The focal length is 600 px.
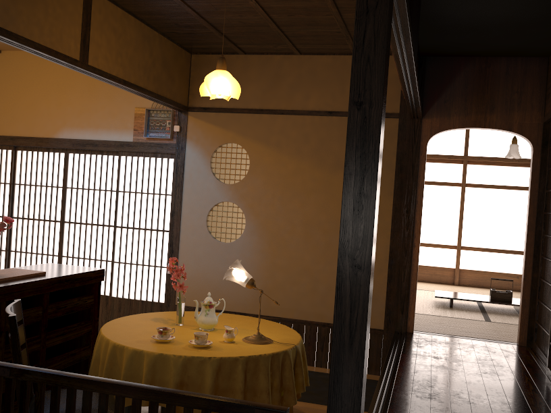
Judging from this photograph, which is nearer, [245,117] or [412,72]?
[412,72]

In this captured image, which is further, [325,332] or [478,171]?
[478,171]

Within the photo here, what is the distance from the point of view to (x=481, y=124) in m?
5.45

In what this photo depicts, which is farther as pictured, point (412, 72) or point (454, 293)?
point (454, 293)

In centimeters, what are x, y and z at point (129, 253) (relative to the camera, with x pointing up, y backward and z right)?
(-65, -826, -202)

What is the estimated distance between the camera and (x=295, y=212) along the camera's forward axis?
19.3ft

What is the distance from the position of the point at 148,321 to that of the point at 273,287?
2.00 metres

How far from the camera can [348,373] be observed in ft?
6.05

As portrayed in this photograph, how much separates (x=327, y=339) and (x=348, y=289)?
161 inches

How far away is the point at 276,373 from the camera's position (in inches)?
139

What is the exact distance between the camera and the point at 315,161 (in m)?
5.84

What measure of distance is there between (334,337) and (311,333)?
4058mm

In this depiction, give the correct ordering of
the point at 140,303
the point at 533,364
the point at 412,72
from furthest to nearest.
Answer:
the point at 140,303 → the point at 533,364 → the point at 412,72

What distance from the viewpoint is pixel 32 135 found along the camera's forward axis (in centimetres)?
666

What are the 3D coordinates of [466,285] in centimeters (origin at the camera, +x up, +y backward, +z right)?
(-126, -949, 303)

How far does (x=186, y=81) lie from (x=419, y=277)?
5380 millimetres

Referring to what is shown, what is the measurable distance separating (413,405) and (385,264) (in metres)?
2.24

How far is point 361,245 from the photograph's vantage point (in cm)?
184

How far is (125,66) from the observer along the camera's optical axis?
4.93m

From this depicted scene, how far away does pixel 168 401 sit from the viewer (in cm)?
195

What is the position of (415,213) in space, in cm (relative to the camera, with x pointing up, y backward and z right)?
(-7, -559, 131)

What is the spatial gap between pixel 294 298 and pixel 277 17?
8.73 feet

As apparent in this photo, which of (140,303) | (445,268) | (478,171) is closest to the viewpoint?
(140,303)
